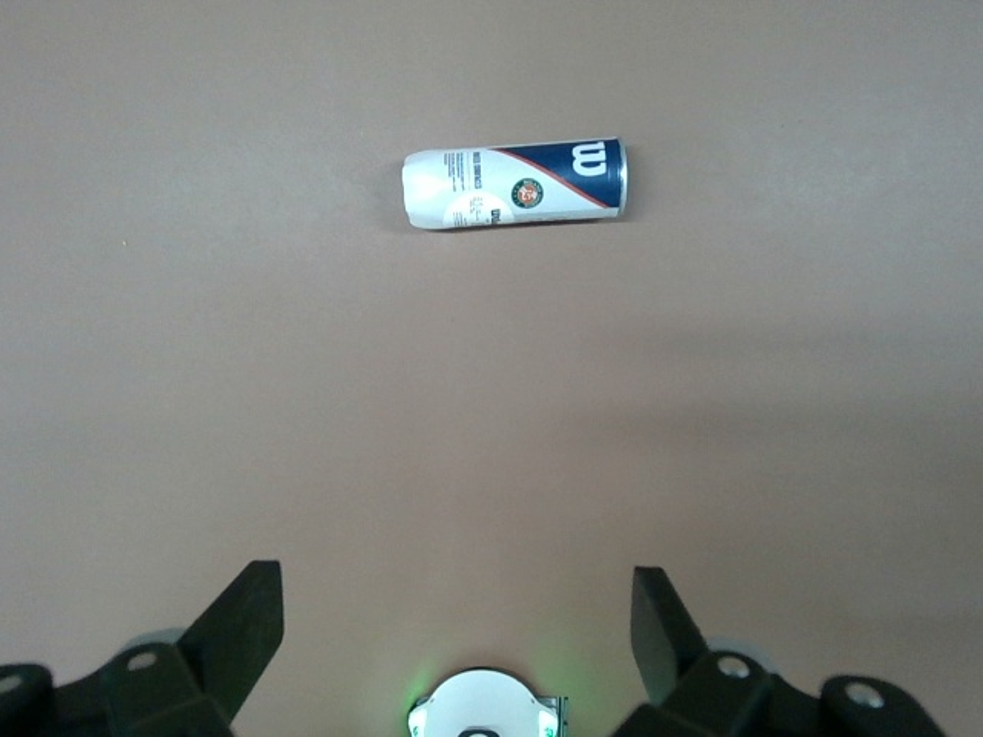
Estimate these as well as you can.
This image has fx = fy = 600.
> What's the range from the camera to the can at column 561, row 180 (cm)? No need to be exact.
55
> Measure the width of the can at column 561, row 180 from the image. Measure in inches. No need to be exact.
3
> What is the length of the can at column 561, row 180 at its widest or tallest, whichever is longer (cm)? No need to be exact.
21
